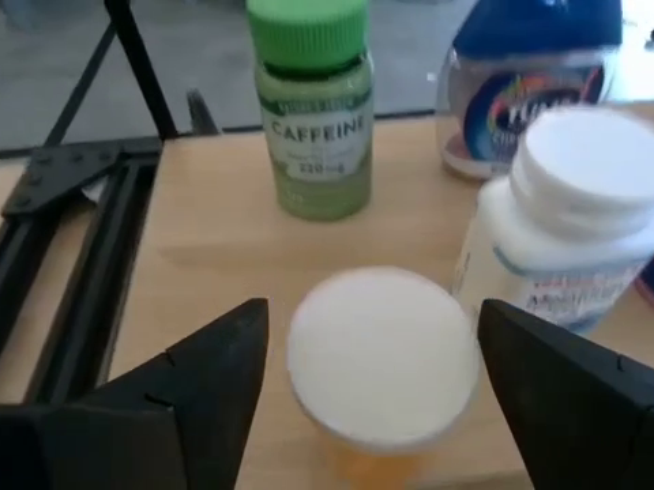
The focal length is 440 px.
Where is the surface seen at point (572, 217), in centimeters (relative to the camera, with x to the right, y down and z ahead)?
(6.3, -0.7, 11.1)

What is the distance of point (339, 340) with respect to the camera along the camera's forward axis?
0.340 ft

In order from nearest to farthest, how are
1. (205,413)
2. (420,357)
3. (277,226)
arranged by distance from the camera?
(205,413) < (420,357) < (277,226)

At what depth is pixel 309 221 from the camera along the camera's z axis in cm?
21.2

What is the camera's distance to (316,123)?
166 mm

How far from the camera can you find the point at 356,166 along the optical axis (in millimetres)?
189

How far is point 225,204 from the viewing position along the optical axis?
0.733 ft

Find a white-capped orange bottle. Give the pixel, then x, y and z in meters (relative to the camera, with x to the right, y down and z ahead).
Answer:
(382, 357), at (0.013, 0.026, 0.101)

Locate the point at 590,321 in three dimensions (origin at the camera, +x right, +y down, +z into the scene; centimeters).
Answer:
(9.4, 2.7, 15.5)

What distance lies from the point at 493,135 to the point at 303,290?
0.361 ft

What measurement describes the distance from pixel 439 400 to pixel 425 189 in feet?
0.469

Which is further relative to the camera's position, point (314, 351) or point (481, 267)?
point (481, 267)

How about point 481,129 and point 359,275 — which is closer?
point 359,275

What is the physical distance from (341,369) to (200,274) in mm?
117

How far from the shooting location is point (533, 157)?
114mm

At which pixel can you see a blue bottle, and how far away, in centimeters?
(530, 82), 17.9 centimeters

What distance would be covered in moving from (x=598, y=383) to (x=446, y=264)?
0.128m

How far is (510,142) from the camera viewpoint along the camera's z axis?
200 millimetres

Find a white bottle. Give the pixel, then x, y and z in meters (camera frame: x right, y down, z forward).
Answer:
[574,217], at (0.063, -0.007, 0.111)

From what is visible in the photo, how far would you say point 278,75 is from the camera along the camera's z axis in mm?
156

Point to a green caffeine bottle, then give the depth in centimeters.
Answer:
(314, 101), 16.0 centimeters
